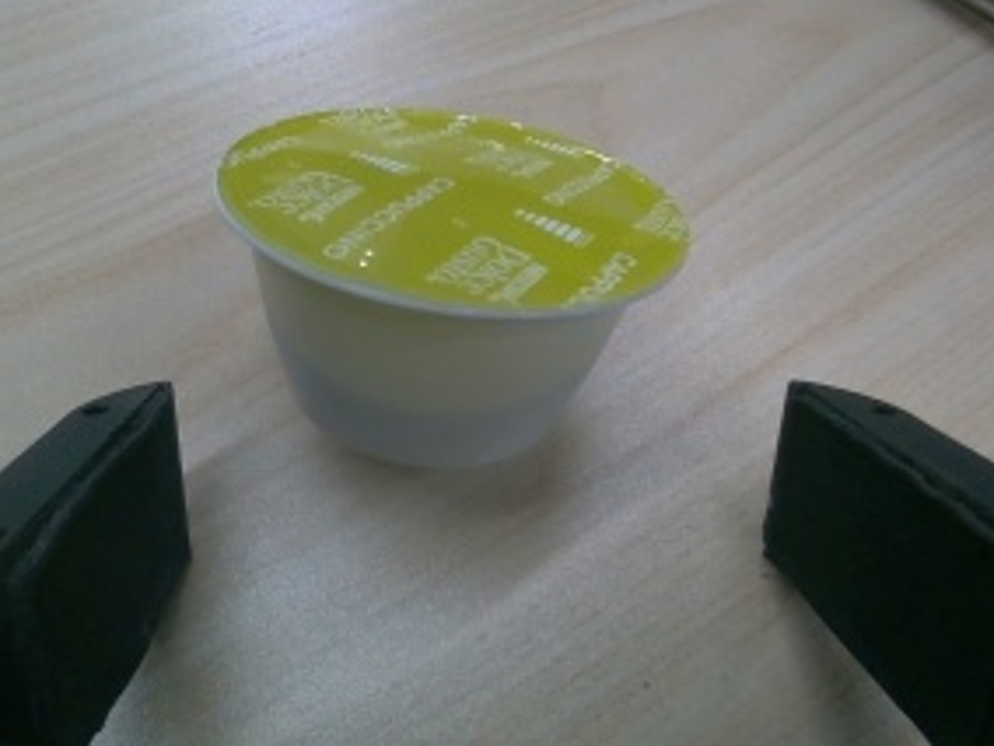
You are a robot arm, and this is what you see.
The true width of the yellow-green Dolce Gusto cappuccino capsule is 1.7 inches.
